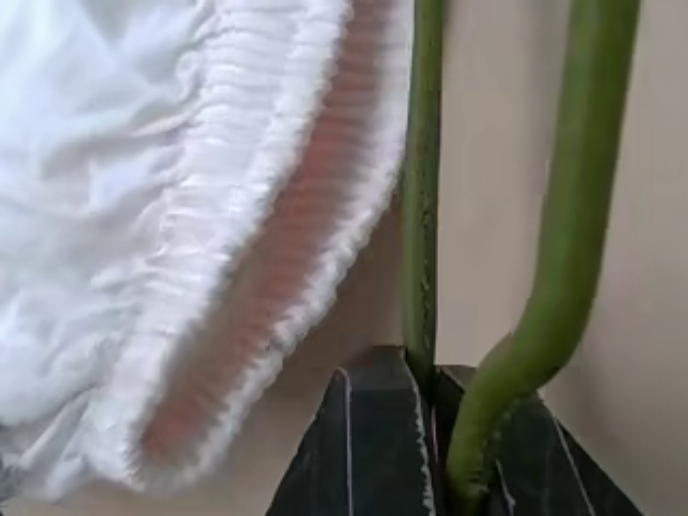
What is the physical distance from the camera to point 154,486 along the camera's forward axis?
129 millimetres

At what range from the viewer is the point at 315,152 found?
0.125 meters

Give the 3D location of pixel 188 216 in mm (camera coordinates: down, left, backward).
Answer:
(-6, 24, -132)

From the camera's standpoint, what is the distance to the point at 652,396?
4.63 inches

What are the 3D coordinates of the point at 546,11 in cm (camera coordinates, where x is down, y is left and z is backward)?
(-3.4, -2.8, -12.0)

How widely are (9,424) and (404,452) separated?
0.322ft

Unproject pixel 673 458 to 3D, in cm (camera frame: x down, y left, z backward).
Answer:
(2.8, -4.6, -11.5)

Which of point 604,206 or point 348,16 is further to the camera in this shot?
point 348,16

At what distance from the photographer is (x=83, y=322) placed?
14.0 cm

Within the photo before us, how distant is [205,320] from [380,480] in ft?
0.214

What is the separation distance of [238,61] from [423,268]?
4.4cm

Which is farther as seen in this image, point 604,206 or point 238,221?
point 238,221

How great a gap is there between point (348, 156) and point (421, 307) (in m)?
0.029

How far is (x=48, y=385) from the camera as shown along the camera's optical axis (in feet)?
0.464

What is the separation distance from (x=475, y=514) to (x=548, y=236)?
25mm

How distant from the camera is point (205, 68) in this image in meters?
0.132

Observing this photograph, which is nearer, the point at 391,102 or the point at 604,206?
the point at 604,206

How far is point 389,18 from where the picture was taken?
12.2cm

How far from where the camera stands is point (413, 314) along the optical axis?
10.8cm

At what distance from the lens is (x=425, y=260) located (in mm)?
113
